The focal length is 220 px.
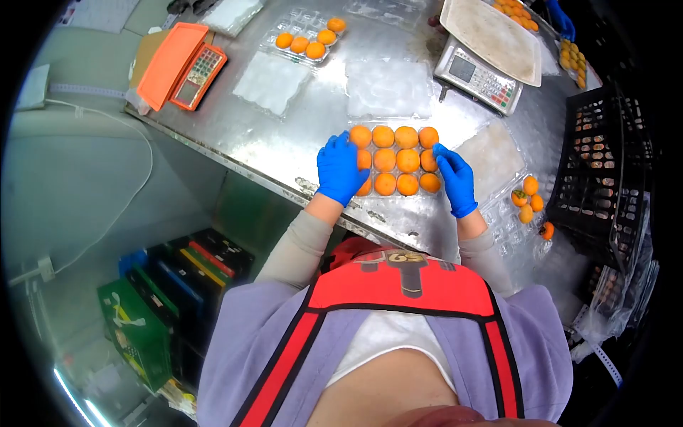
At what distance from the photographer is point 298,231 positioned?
0.371m

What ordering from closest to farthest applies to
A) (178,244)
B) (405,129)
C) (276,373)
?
(276,373) → (405,129) → (178,244)

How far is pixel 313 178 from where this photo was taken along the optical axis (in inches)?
20.41

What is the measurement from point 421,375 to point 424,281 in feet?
0.382

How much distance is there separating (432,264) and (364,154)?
282mm

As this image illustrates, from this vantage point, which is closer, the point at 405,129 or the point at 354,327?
the point at 354,327

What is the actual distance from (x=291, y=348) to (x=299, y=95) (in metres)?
0.525

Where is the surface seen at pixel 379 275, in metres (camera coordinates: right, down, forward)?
(0.056, 0.078, 0.249)

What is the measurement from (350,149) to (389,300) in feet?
0.984

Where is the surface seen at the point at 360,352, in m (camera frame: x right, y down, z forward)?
(0.026, 0.134, 0.173)

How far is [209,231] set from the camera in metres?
1.395

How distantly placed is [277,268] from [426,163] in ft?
1.218

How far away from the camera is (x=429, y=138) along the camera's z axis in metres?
0.431

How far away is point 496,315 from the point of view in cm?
17.2

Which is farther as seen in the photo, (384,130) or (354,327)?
(384,130)

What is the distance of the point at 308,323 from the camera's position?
20.3 centimetres

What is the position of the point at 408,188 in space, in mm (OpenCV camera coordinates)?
(168, -48, 467)

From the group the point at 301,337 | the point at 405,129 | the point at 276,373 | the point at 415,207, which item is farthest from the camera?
the point at 415,207

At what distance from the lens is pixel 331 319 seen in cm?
20.5

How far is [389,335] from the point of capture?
0.189 m

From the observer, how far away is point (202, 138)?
1.835ft

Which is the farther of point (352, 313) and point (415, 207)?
point (415, 207)

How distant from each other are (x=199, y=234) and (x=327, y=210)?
130.8 cm
